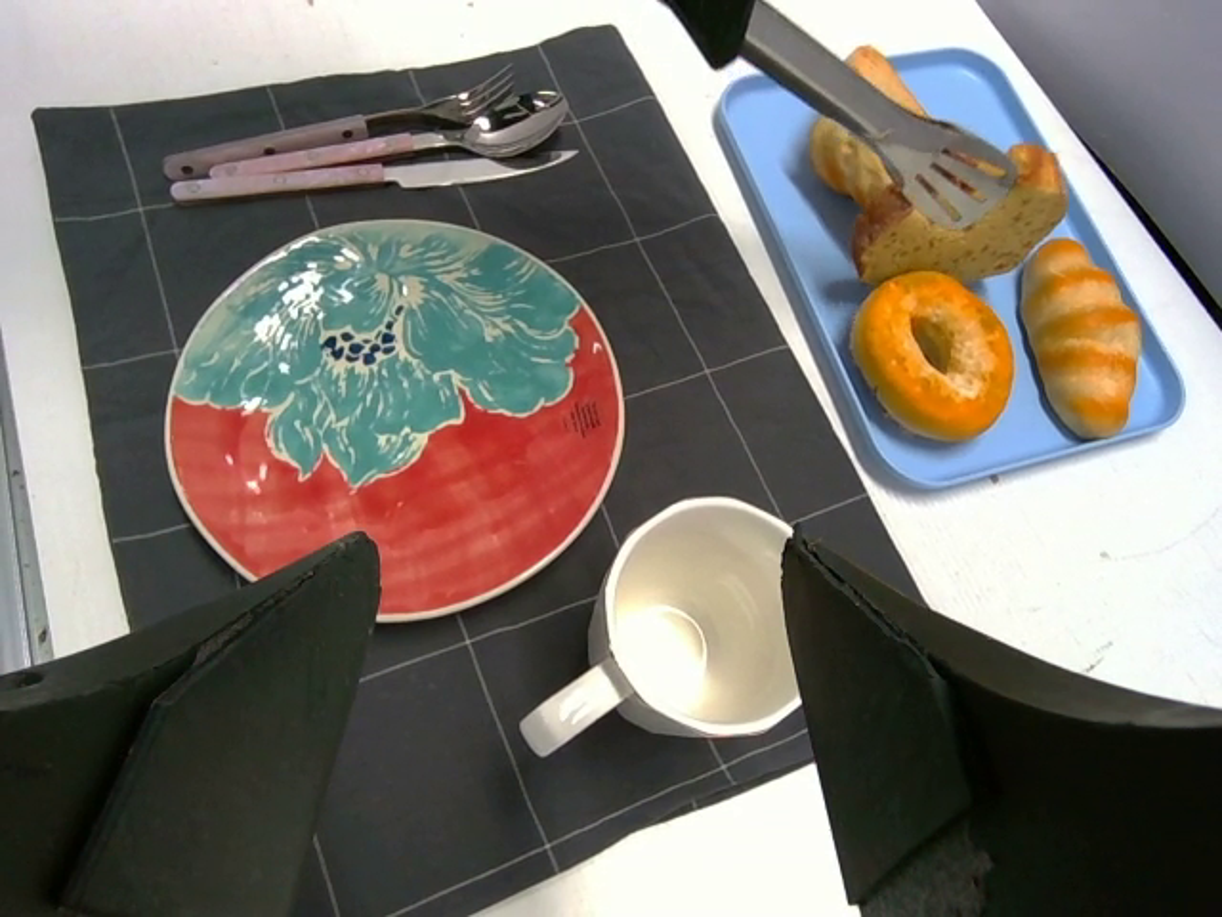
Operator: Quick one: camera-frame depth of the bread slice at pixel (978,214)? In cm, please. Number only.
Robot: 37.2
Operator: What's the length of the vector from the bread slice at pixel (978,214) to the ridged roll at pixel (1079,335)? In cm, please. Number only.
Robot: 11.7
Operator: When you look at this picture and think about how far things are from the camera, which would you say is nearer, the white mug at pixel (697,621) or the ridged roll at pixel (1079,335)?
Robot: white mug
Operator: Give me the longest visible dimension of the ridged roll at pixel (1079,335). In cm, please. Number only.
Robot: 12.5
